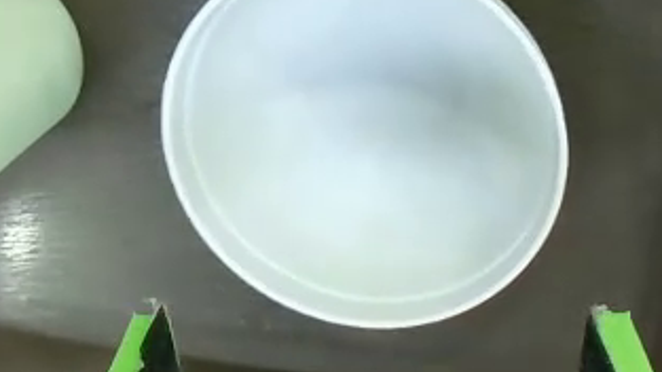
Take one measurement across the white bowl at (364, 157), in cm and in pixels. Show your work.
True span ≈ 11.3 cm
Edge pixels: (161, 136), (565, 136)
Apparent span = 565 - 161 = 404 px
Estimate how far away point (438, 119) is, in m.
0.251
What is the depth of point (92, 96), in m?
0.283
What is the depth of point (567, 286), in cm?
27.1
